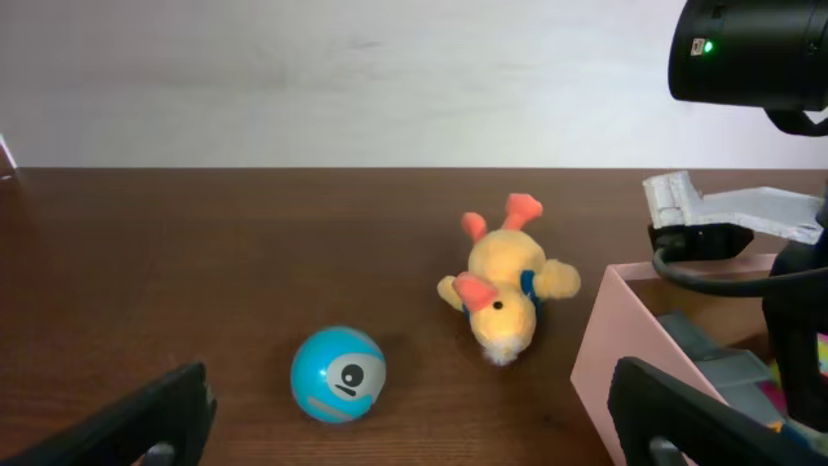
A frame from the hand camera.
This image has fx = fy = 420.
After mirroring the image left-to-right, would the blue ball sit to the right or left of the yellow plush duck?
Right.
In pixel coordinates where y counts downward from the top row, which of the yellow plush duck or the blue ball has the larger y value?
The blue ball.
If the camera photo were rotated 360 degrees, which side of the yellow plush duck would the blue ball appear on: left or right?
Left.
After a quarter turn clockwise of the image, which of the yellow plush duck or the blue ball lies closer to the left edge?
The blue ball.
